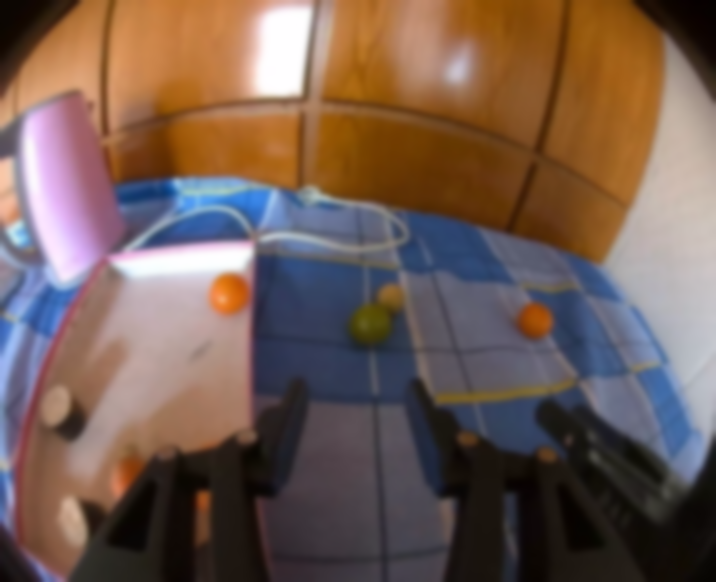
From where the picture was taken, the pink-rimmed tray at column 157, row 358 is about 17.2 cm away.
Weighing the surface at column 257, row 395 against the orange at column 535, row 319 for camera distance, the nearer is the surface at column 257, row 395.
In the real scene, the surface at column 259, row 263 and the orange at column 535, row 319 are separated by 29.0 cm, point to point.
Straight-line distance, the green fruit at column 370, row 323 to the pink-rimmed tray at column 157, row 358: 17.2 cm.
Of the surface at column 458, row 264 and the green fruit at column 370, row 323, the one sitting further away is the surface at column 458, row 264.
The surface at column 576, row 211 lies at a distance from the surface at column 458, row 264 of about 39.6 cm.
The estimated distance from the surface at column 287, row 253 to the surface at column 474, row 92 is 36.8 cm.
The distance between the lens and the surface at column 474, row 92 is 28.5 cm.
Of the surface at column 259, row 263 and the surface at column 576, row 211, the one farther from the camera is the surface at column 576, row 211.
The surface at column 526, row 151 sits 34.7 cm from the camera.
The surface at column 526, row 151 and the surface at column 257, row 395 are 52.5 cm apart.
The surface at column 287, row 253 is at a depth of 28.2 cm.
